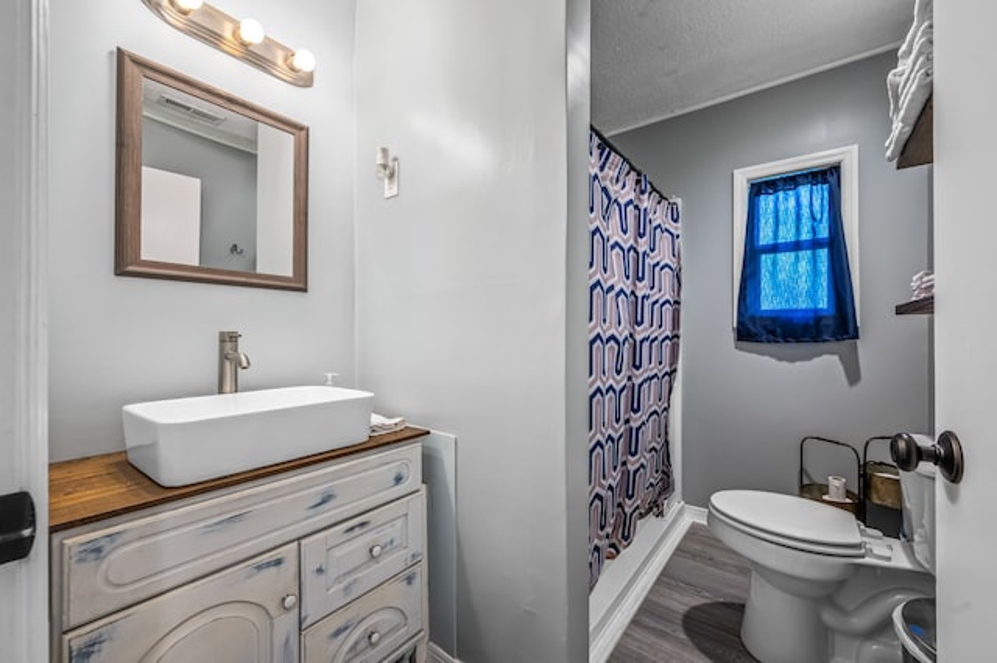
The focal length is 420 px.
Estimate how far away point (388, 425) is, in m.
1.366
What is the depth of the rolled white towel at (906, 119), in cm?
87.2
